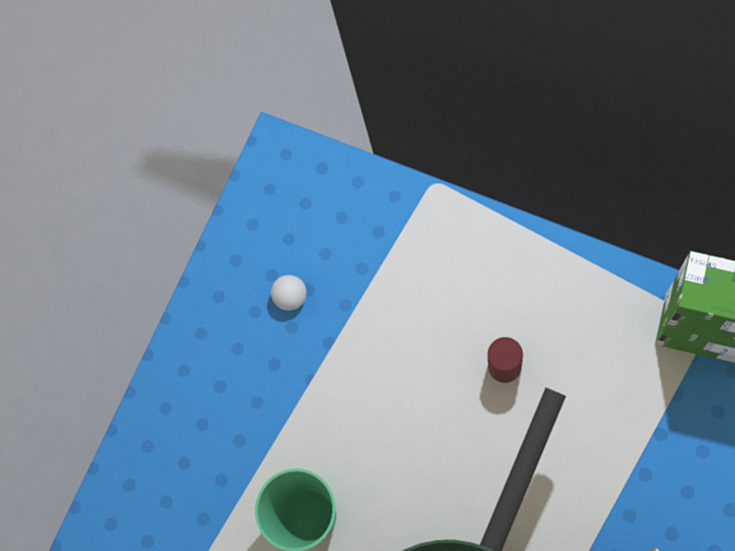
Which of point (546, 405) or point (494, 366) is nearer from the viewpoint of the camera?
point (546, 405)

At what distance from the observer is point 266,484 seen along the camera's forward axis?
1.230 meters

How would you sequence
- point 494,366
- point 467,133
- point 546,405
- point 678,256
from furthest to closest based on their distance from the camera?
point 678,256 > point 467,133 > point 494,366 > point 546,405

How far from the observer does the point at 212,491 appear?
52.66 inches

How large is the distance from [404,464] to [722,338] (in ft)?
1.191

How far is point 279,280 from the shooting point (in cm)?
135.5

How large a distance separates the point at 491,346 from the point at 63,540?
0.522m

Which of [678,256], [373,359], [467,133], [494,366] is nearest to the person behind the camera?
[494,366]

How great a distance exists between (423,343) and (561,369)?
0.156m

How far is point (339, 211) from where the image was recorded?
1406 millimetres

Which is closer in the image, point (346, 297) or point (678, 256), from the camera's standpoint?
point (346, 297)

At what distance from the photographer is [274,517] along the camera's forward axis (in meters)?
1.274

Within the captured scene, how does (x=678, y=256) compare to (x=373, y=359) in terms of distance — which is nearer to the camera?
(x=373, y=359)

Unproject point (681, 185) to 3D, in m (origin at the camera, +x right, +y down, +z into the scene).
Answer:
(0.430, -0.124, 1.656)

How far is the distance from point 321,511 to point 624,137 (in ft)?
2.118

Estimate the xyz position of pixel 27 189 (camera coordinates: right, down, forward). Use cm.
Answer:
(-66.3, -16.7, 235.0)

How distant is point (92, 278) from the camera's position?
2289 mm

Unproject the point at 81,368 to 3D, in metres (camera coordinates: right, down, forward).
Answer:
(-0.532, 0.173, 2.245)

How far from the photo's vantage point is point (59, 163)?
2357 mm

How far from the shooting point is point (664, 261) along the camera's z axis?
1994 mm

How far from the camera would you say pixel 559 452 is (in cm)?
130.7

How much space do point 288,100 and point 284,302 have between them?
1059 mm

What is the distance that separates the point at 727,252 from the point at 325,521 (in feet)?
2.760
